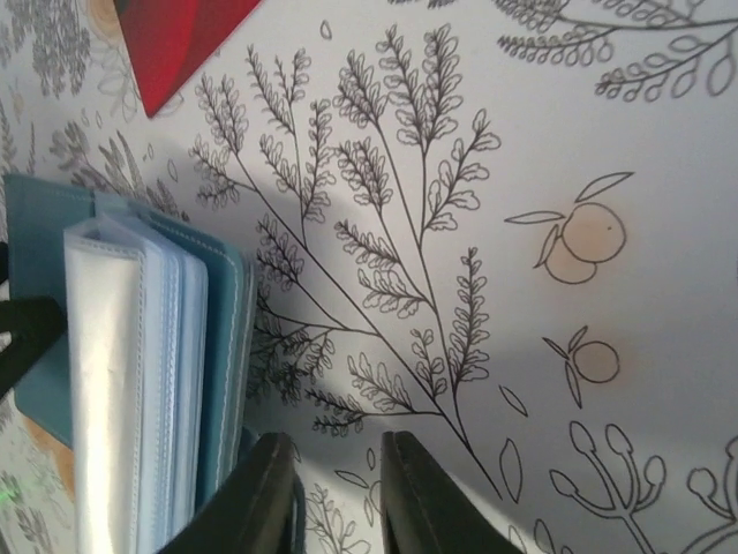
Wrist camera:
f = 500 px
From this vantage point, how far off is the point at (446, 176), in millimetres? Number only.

93

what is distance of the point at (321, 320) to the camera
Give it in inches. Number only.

4.5

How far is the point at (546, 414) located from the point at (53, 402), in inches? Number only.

7.3

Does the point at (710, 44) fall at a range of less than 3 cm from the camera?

no

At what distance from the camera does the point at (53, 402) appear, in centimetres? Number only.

18.5

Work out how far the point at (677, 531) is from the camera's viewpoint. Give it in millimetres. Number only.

77

